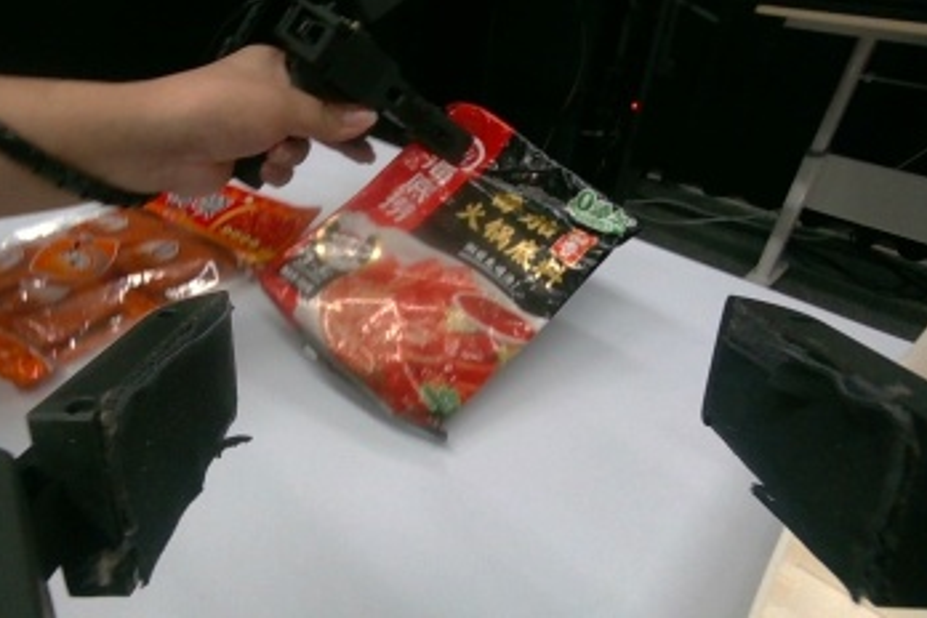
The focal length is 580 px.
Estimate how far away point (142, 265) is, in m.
0.411
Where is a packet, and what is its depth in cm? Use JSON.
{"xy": [427, 281], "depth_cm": 35.3}
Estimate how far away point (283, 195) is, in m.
0.561
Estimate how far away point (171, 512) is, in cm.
7.6
